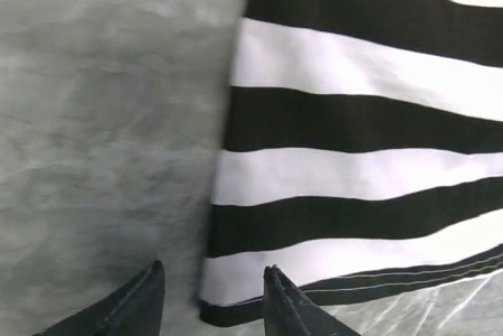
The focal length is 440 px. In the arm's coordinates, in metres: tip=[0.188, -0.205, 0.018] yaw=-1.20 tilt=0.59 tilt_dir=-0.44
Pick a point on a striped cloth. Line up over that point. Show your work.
Striped cloth: pixel (405, 151)
Where the gripper would land: (200, 260)
Gap right in the image ≈ 0.084 m
Gap up in the image ≈ 0.031 m
Image right, in the arm's axes = (cos(yaw), sin(yaw)) = (cos(-1.20), sin(-1.20)) = (0.362, -0.932)
Image up, in the arm's axes = (-sin(yaw), cos(yaw)) = (0.932, 0.362)
Move = gap right × image right + gap up × image up = 0.084 × (0.362, -0.932) + 0.031 × (0.932, 0.362) = (0.059, -0.067) m
New position = tip + move = (0.188, -0.205) + (0.059, -0.067) = (0.247, -0.272) m
Distance to move = √(0.059² + (-0.067)²) = 0.089 m
Lined up to begin with (within 0.02 m)? 0.089 ≥ 0.02, so no
